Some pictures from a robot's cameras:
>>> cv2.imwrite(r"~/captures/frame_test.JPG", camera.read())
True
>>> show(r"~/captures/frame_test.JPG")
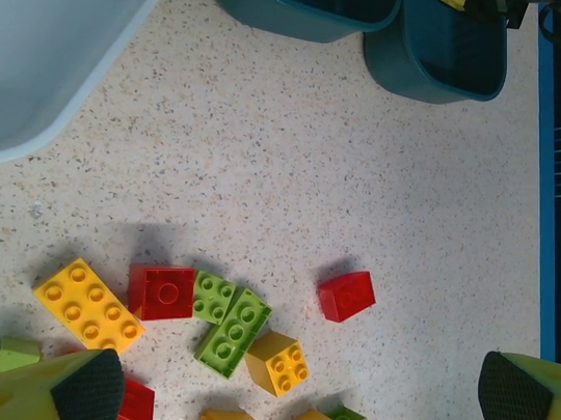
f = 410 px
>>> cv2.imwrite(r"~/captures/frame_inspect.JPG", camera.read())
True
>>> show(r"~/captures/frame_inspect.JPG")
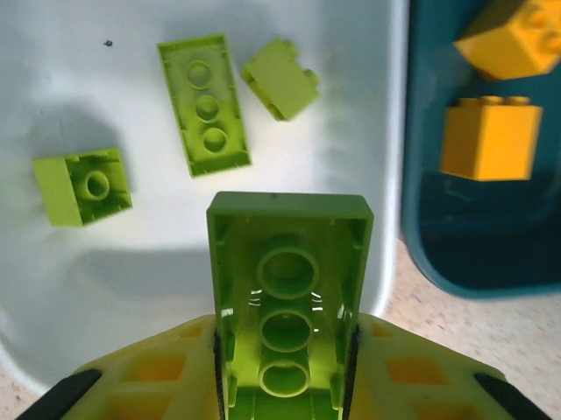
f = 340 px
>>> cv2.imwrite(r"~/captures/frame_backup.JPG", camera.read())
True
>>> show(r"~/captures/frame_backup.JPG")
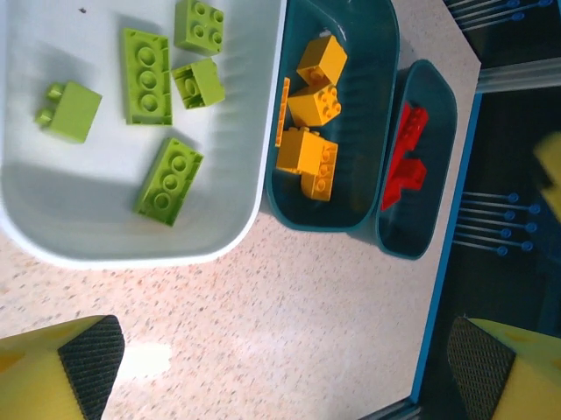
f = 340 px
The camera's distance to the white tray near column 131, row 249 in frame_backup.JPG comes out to 21.4 cm.
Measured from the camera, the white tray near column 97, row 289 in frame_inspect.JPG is 18.8 cm away.
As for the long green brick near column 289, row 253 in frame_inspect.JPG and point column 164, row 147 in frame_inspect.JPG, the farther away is point column 164, row 147 in frame_inspect.JPG.
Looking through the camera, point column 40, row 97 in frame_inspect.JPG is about 15.7 cm away.
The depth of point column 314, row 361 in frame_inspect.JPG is 8.9 cm.
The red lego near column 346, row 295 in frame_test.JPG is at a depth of 35.4 cm.
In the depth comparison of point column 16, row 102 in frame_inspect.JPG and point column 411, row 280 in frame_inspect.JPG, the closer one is point column 16, row 102 in frame_inspect.JPG.
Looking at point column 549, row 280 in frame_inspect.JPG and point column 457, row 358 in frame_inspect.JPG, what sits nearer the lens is point column 457, row 358 in frame_inspect.JPG.
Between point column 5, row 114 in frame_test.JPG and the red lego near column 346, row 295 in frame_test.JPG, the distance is 27.9 cm.
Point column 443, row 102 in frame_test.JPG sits 43.3 cm from the camera.
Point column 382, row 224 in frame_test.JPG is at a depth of 41.2 cm.
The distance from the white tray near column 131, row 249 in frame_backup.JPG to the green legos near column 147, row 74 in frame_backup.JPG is 12.5 cm.
